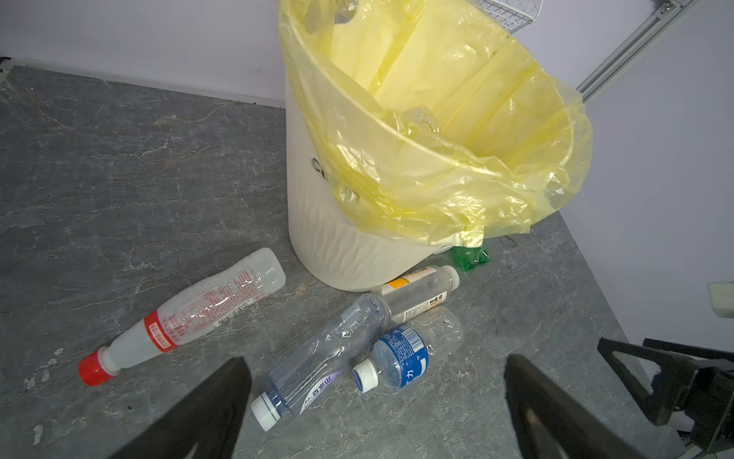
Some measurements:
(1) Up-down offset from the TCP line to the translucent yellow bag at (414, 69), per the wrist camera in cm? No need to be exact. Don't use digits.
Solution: eleven centimetres up
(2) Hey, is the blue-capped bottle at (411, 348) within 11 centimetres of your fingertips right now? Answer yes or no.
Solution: no
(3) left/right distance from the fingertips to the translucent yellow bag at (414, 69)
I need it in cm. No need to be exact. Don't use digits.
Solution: six centimetres to the right
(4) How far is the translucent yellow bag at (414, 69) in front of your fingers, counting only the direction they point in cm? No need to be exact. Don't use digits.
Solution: thirty-three centimetres
